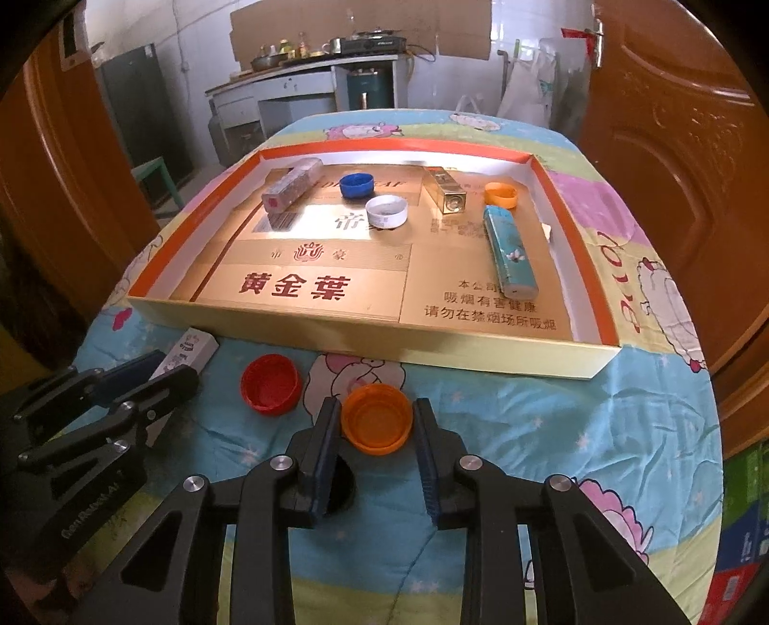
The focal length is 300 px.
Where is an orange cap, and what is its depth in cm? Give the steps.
Pixel: (378, 417)
Endpoints: (376, 383), (376, 455)
Span in pixels = 455 - 383 = 72 px
Physical span ≈ 3.1 cm
Depth = focal length * physical span / span in pixels = 300 * 3.1 / 72 = 12.9 cm
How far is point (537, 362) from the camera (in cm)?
12.3
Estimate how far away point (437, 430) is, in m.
0.096
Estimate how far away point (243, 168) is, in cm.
25.9
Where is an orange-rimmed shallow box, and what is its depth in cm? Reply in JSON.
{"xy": [308, 276], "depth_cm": 18.6}
